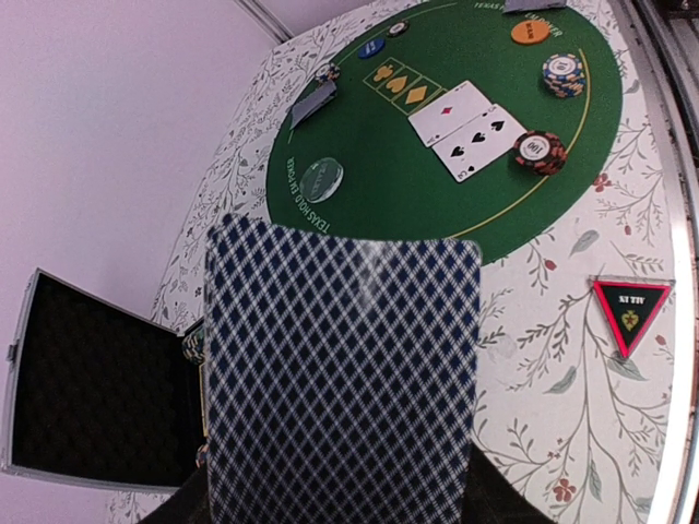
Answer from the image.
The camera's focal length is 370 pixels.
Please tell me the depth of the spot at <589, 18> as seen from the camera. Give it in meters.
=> 0.313m
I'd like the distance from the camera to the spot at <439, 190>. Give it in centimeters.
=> 34.5cm
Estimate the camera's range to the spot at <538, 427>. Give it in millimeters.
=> 216mm
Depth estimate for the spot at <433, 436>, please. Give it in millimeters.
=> 66mm
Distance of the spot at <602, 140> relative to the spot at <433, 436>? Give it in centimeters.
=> 31.7cm
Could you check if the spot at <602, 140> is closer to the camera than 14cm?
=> no
